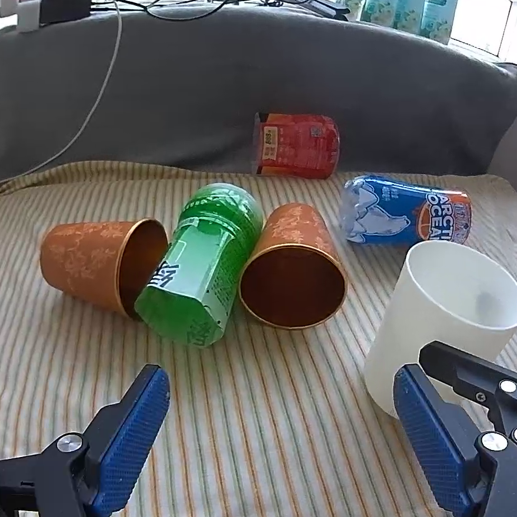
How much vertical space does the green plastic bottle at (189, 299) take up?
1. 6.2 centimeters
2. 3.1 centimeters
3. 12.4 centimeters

1.

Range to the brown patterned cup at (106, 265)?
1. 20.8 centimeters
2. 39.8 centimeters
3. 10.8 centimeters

1.

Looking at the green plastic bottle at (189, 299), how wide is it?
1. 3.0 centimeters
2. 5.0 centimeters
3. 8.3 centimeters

2.

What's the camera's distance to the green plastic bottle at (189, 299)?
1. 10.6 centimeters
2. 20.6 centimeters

2.

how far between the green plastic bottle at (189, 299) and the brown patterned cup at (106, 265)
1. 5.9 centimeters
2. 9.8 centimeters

1.

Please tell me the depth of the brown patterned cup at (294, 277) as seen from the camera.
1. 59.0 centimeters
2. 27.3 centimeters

2.

